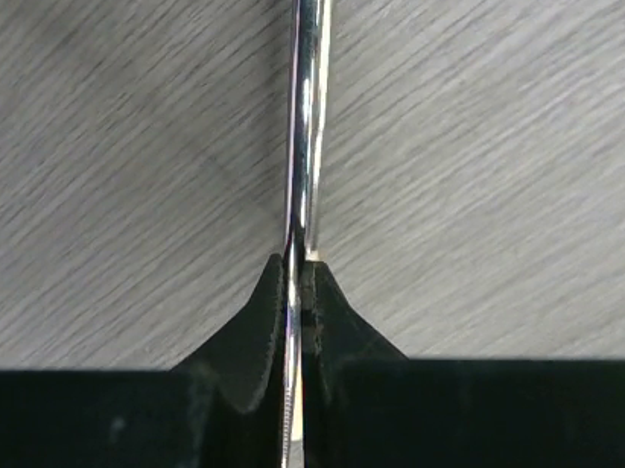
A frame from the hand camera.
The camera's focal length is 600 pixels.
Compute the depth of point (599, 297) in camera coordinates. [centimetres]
About 18.9 cm.
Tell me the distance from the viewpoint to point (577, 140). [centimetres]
Point (577, 140) sits about 15.3 cm away.
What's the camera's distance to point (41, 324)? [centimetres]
It's about 17.6 cm away.
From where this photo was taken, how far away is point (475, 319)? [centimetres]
That's 19.1 cm.
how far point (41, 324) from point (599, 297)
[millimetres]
171 mm
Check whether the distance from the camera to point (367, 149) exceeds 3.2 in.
Yes
